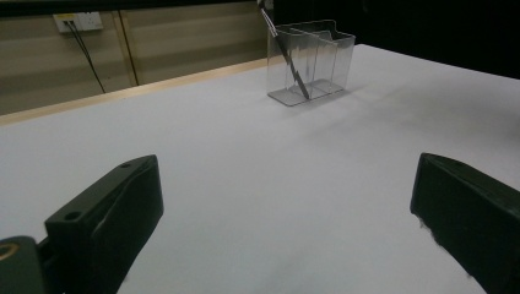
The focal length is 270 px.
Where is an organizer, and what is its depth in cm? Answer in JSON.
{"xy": [318, 45], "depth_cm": 36.2}
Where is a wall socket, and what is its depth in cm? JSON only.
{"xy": [85, 20], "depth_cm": 116.7}
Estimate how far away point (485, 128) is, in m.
0.350
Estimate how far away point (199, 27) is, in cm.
150.5
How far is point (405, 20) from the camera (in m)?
0.976
